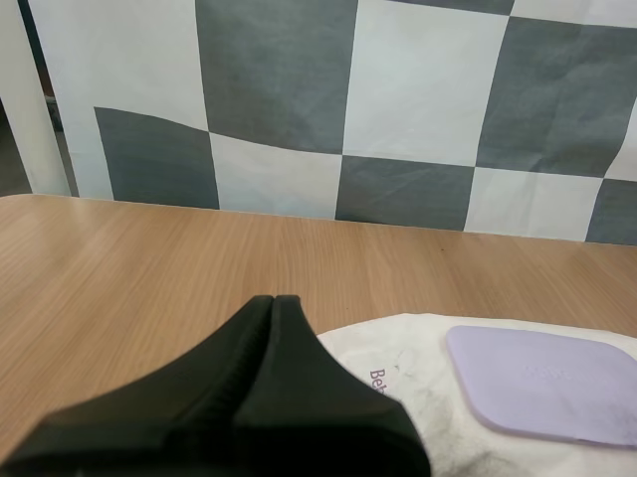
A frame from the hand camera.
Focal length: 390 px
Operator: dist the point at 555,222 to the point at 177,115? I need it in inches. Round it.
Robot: Approx. 18 in.
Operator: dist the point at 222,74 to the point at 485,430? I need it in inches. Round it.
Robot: Approx. 15 in.
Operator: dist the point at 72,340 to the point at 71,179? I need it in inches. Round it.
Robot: Approx. 12 in.
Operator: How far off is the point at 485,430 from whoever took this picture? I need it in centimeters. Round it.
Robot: Approx. 17 cm.
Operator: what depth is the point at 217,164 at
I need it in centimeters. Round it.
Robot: Approx. 45 cm.
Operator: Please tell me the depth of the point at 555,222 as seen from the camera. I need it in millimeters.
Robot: Approx. 466 mm.
